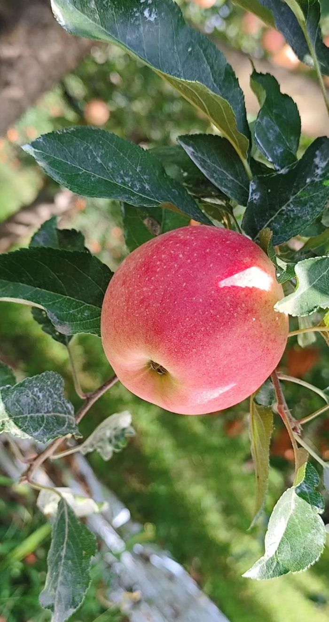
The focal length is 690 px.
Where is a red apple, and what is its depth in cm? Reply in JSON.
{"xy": [194, 320], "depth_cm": 25.3}
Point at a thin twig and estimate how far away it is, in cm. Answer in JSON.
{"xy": [78, 419], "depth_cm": 31.2}
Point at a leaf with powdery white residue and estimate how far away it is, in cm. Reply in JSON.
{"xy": [110, 169], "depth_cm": 28.4}
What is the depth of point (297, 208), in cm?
28.8
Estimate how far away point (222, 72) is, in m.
0.29
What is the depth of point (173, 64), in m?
0.28
